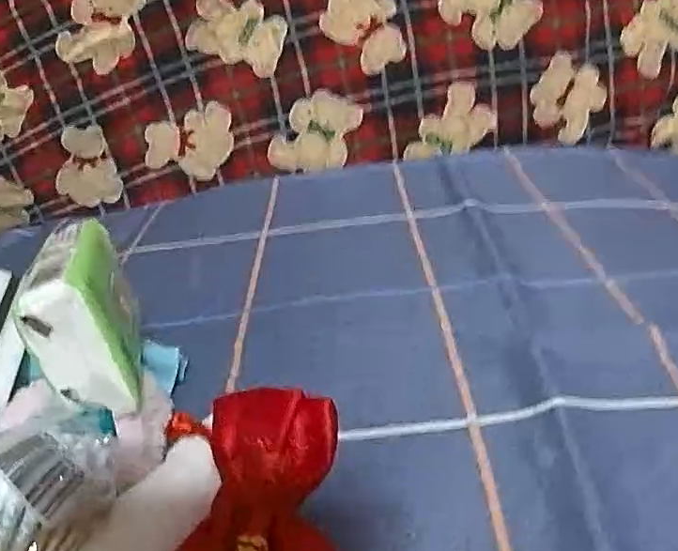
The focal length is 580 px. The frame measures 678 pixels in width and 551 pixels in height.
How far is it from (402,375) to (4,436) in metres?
0.14

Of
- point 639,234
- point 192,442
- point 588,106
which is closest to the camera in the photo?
point 192,442

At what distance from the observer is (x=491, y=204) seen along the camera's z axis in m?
0.35

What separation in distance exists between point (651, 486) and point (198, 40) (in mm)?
395

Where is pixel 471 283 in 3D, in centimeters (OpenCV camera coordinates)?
(6.3, 0.2, 27.3)

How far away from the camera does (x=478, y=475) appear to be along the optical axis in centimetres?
17.0

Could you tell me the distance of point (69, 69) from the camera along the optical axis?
39.0 centimetres

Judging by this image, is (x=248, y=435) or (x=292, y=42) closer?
(x=248, y=435)

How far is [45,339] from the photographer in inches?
6.03

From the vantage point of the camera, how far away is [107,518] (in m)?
0.13

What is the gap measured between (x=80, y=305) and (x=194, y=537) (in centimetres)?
7.6

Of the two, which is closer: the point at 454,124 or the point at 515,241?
the point at 515,241

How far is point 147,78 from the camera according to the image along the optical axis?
1.334ft

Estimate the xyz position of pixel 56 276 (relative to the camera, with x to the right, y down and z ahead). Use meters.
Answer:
(-0.083, -0.003, 0.158)

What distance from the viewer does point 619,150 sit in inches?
17.06

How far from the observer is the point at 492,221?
33.3cm

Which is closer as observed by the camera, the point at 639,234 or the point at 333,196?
the point at 639,234

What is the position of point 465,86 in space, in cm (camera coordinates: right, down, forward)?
(9.7, -15.0, 42.6)

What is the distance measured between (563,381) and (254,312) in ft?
0.48

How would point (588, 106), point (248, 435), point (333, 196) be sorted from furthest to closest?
point (588, 106), point (333, 196), point (248, 435)

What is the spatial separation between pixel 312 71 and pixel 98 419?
0.35 metres

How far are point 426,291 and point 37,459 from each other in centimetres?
19.5

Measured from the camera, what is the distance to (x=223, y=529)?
11.9cm
